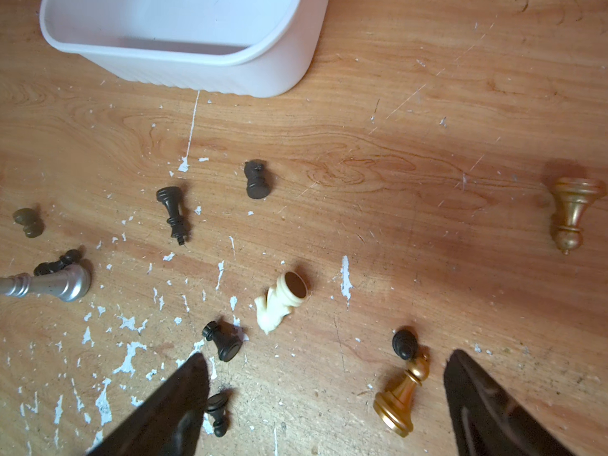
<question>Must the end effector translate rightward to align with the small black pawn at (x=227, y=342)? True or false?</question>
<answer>False.</answer>
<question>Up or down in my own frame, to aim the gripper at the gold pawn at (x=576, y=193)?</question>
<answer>Up.</answer>
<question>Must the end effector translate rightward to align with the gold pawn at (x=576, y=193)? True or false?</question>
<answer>True.</answer>
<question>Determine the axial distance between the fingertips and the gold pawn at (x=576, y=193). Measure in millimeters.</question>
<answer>About 86 millimeters.</answer>
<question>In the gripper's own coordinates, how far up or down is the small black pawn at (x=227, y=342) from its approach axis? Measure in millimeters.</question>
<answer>Down: 84 millimeters.</answer>
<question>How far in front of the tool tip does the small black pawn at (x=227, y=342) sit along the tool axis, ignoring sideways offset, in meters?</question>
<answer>About 0.077 meters.</answer>
